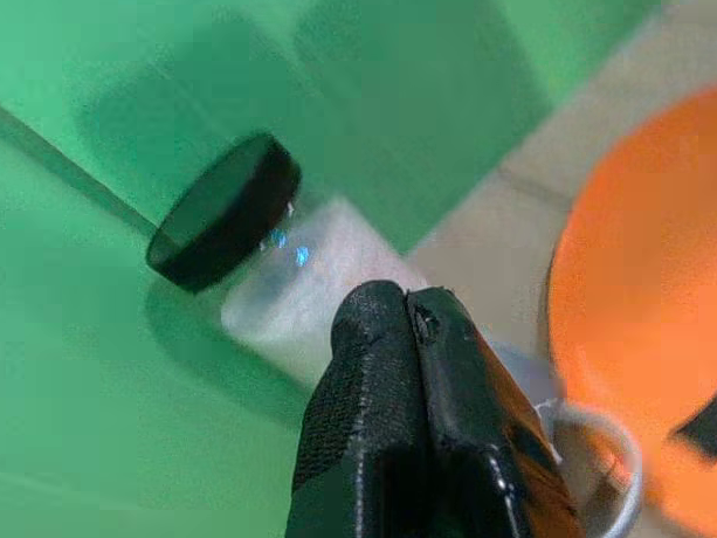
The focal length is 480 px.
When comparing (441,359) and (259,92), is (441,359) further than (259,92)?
No

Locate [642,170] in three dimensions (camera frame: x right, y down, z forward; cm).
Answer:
(16.0, -5.6, 26.6)

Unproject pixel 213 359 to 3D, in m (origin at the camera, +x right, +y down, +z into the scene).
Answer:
(-0.088, 0.055, 0.292)

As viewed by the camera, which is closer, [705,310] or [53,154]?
[705,310]

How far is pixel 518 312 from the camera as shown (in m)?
0.282

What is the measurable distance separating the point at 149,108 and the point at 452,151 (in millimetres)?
209

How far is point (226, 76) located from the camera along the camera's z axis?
0.298m

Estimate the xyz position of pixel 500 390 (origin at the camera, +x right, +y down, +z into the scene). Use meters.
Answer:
(0.019, 0.016, 0.065)

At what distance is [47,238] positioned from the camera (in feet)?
0.845

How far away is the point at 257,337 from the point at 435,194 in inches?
7.27

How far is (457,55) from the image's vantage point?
33.2 centimetres

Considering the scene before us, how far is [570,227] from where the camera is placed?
26.8 cm

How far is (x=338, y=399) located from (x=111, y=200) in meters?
0.293

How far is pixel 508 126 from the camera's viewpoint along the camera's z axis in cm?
36.3

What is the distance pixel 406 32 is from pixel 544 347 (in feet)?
0.723

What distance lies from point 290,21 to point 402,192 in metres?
0.138

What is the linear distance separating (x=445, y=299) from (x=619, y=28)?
37.9 centimetres

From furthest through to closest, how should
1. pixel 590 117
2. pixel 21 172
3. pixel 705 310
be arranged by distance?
pixel 590 117 → pixel 21 172 → pixel 705 310

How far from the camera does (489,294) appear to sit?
30.6cm

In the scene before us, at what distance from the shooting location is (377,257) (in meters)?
0.293

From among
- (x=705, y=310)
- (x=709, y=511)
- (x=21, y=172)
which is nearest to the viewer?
(x=709, y=511)

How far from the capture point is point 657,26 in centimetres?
35.9

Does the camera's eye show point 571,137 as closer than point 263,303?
No
